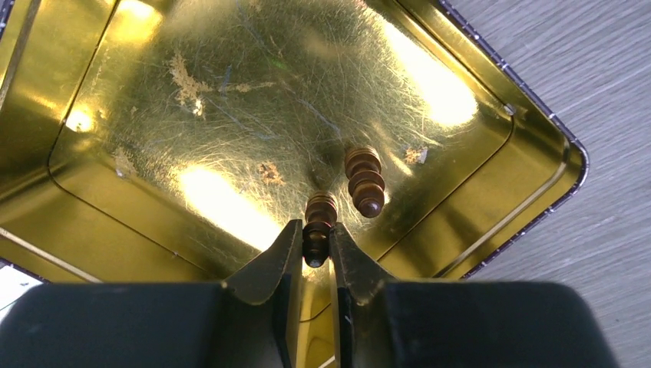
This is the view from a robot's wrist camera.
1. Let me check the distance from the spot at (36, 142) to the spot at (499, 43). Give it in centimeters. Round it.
around 21 centimeters
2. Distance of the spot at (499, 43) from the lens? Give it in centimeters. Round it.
around 14 centimeters
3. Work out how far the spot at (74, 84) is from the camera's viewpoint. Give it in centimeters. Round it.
around 15 centimeters
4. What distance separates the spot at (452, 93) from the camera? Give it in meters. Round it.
around 0.15 meters
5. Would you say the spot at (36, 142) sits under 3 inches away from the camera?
no
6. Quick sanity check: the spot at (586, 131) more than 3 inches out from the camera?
yes
